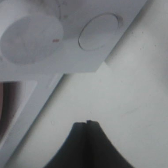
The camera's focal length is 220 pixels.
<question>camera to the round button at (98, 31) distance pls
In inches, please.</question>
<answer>Estimated at 6.6 inches.</answer>
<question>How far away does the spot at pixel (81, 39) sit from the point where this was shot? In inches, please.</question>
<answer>6.5 inches.</answer>
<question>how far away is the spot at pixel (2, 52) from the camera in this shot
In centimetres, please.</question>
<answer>I'd say 11.7 centimetres.</answer>
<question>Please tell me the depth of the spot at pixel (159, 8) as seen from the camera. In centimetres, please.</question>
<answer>The spot at pixel (159, 8) sits about 18.0 centimetres away.</answer>
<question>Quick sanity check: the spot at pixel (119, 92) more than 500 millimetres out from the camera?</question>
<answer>No.</answer>
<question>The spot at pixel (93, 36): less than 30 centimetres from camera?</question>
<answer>Yes.</answer>
